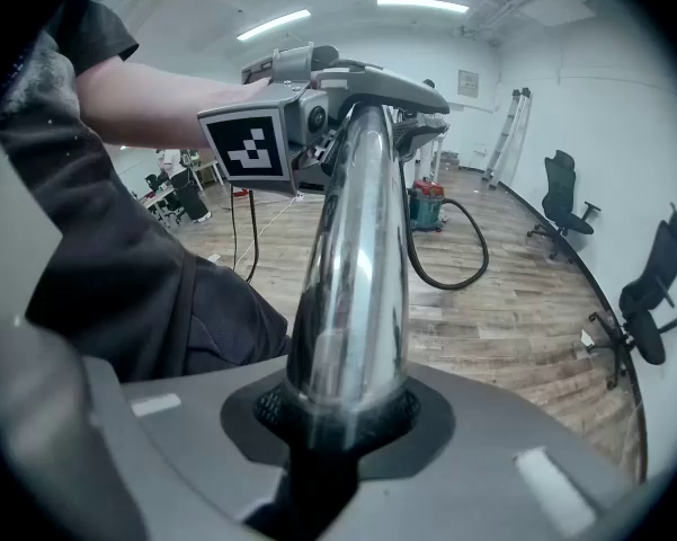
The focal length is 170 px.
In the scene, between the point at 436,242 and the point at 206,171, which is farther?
the point at 206,171

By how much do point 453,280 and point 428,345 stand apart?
0.557 metres

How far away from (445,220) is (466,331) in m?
1.221

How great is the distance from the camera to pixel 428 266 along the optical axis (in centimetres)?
121.2

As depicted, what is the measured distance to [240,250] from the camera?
161.8cm

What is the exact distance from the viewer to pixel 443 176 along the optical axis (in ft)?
8.991

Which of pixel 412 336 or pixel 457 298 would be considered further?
pixel 457 298

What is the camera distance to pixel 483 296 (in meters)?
0.953

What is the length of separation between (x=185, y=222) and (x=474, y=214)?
4695mm

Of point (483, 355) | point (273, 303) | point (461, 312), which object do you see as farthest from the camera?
point (273, 303)

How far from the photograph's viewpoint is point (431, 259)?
4.123 feet

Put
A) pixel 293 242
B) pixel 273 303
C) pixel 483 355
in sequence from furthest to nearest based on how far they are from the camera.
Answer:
1. pixel 293 242
2. pixel 273 303
3. pixel 483 355

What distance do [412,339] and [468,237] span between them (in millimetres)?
1240

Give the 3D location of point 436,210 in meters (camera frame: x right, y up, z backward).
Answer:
(0.890, 0.549, -1.371)

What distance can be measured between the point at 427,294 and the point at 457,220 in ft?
3.904

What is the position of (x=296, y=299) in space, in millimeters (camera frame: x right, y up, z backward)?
(-283, -195, -1129)

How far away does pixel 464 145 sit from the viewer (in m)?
2.734

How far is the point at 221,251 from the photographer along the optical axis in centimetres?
165.4

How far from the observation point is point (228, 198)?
301.5cm

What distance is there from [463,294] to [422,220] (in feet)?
2.558

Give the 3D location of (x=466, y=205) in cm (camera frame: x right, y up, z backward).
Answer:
(171.3, 86.6, -186.7)

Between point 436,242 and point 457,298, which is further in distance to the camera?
point 436,242

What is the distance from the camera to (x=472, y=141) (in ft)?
8.511
